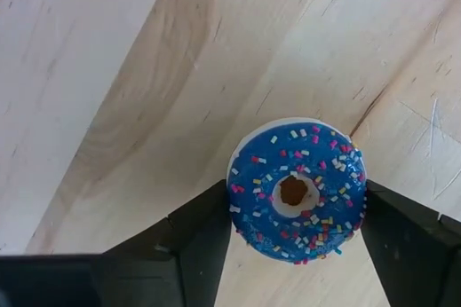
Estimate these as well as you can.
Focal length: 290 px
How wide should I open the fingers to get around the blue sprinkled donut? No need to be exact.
Roughly 4 centimeters
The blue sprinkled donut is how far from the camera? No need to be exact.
Roughly 9 centimeters
